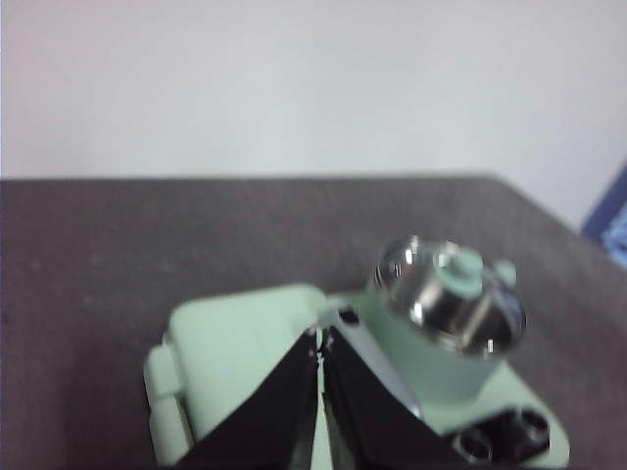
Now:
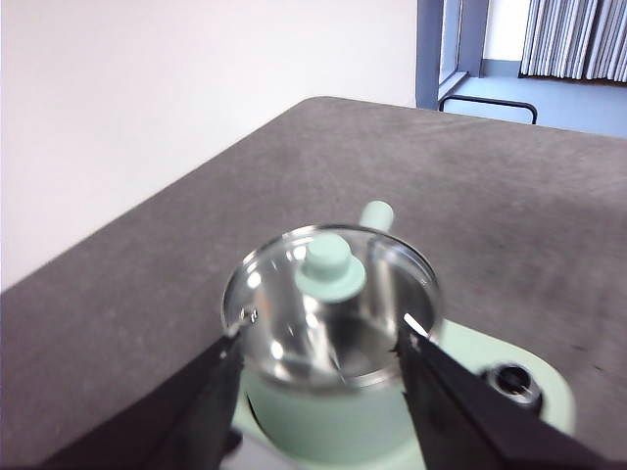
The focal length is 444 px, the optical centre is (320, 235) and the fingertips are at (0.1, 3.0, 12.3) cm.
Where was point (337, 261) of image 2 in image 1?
[470, 271]
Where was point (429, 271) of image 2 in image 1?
[520, 319]
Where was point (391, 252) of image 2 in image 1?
[499, 295]
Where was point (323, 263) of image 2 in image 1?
[461, 266]
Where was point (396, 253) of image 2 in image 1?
[502, 298]
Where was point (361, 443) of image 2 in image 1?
[425, 378]
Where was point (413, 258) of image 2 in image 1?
[514, 308]
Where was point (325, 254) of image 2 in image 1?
[466, 262]
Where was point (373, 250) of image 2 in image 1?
[489, 286]
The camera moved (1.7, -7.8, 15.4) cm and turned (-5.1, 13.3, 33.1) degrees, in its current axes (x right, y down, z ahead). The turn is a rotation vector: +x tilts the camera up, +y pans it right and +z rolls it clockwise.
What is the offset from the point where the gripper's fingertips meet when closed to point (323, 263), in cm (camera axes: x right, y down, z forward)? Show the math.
In image 1: (461, 266)
Lens distortion: small
Corrected for the turn = (461, 266) rotated by (5.1, -13.3, -33.1) degrees = (343, 177)
Shift in y = 177 - 263 = -86 px
Pixels from centre = 177 - 235 = -58 px
Depth = (focal length * move down - pixels from centre * move ahead) / shift = (444 * (-7.8) - (-58) * 15.4) / (-86) = (-3463.2 - (-893.2)) / (-86) = -2570 / (-86) = 29.9 cm
Right of the camera = (x - centre x) * depth / focal length = (323 - 320) * 29.9 / 444 = 0.2 cm
Down from the camera = (y - centre y) * depth / focal length = (263 - 235) * 29.9 / 444 = 1.9 cm
From the fingertips = (right, down, depth) - fingertips = (0.2, 1.9, 29.9) - (0.1, 3.0, 12.3) = (0.1, -1.1, 17.6) cm
Would closing now pinch that exact spot? no
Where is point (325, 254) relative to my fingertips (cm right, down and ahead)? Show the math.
In image 1: (466, 262)
Lens distortion: small
Corrected for the turn = (466, 262) rotated by (5.1, -13.3, -33.1) degrees = (344, 172)
Shift in y = 172 - 254 = -82 px
Pixels from centre = 172 - 235 = -63 px
Depth = (focal length * move down - pixels from centre * move ahead) / shift = (444 * (-7.8) - (-63) * 15.4) / (-82) = (-3463.2 - (-970.2)) / (-82) = -2493 / (-82) = 30.4 cm
Right of the camera = (x - centre x) * depth / focal length = (325 - 320) * 30.4 / 444 = 0.3 cm
Down from the camera = (y - centre y) * depth / focal length = (254 - 235) * 30.4 / 444 = 1.3 cm
From the fingertips = (right, down, depth) - fingertips = (0.3, 1.3, 30.4) - (0.1, 3.0, 12.3) = (0.2, -1.7, 18.1) cm
Would closing now pinch that exact spot? no
